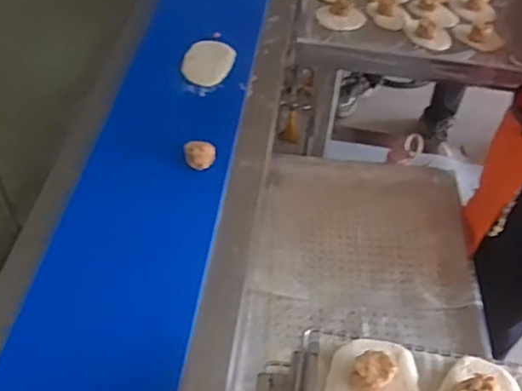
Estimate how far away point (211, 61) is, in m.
0.97
